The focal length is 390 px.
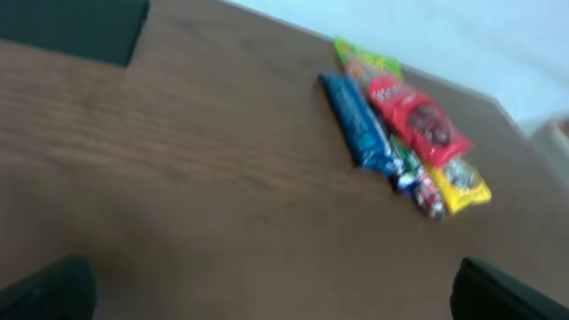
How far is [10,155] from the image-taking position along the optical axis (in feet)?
0.902

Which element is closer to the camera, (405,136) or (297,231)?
(297,231)

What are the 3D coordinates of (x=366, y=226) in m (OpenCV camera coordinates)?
(0.091, 0.074, 0.444)

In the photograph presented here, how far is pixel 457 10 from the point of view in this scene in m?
0.772

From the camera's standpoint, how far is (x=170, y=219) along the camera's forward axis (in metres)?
0.317

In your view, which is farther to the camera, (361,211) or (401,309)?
(361,211)

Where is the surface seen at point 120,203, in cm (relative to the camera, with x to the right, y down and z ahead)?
(-12.7, 3.4, 30.1)

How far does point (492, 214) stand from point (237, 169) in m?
0.449

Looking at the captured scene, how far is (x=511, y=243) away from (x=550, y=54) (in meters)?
0.590

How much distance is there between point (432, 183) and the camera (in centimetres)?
52.4

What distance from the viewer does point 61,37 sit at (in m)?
0.345

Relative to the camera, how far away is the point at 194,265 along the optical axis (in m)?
0.304

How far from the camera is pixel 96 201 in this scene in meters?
0.292

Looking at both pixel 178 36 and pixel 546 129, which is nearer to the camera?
pixel 178 36

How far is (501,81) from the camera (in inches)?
38.56

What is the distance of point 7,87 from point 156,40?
7.05 inches

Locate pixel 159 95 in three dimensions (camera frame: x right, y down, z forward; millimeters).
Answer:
(-129, -66, 395)

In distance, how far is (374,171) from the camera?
0.521 meters

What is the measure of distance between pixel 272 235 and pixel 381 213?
169 millimetres

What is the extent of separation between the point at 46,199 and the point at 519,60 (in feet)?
3.349

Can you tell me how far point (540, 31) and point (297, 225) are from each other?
824 mm

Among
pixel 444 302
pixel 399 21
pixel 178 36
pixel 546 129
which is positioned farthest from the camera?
pixel 546 129

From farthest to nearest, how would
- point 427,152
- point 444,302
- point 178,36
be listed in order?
point 427,152
point 178,36
point 444,302
